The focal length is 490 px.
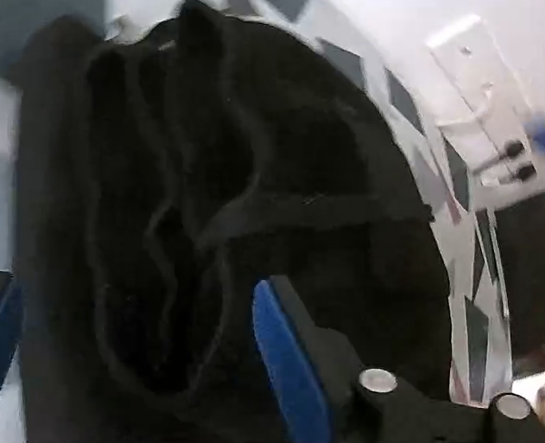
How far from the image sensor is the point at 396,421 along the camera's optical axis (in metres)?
0.075

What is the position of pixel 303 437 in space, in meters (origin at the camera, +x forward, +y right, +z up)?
(0.084, 0.008, -0.040)

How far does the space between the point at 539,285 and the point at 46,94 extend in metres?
0.879

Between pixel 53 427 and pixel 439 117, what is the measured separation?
2.108 feet

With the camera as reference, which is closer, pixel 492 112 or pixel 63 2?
pixel 63 2

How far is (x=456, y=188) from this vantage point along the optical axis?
2.180 feet

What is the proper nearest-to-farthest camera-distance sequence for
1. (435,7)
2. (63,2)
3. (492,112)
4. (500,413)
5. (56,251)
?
(500,413) → (56,251) → (63,2) → (435,7) → (492,112)

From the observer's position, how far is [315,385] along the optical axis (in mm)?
84

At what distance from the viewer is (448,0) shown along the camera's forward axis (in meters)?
0.503

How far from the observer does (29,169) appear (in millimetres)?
177

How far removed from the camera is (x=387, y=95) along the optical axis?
564 millimetres

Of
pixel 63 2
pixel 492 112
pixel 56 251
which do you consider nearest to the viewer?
pixel 56 251

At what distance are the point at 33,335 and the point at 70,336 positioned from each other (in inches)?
0.58

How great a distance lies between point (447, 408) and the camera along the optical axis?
0.086m

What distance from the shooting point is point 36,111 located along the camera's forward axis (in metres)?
0.184

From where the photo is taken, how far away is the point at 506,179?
77.4 cm

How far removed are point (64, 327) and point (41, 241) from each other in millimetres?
34

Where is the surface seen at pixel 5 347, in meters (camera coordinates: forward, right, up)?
(0.089, -0.053, -0.028)

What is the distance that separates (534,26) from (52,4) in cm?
55.6

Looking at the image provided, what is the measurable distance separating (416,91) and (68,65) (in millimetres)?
533

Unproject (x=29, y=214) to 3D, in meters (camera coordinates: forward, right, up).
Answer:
(0.170, -0.092, 0.001)

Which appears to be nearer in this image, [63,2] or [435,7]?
[63,2]
